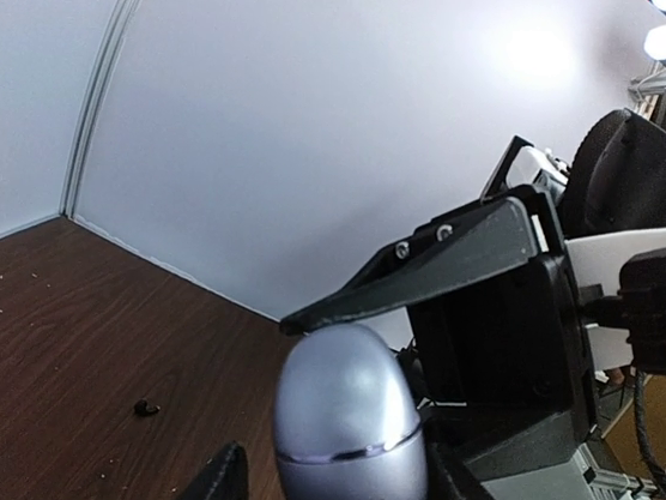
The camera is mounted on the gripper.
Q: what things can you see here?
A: there's a shiny silvery rounded object, a black robot gripper, a brown table, a small black curved bit and pale wall panels.
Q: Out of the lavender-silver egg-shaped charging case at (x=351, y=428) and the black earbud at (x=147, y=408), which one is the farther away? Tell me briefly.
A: The more distant is the black earbud.
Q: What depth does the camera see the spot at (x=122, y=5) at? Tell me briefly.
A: I'd say 63.8 cm.
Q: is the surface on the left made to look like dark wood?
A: yes, it has a dark brown wood-grain look.
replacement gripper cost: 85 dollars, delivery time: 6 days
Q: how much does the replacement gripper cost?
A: the replacement gripper costs 85 dollars.
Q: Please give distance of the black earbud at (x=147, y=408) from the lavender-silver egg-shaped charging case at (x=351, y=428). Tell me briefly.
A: Somewhere around 45.7 cm.
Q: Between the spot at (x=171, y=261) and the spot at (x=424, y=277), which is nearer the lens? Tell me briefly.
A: Closer: the spot at (x=424, y=277)
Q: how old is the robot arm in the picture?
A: can't tell from the photo
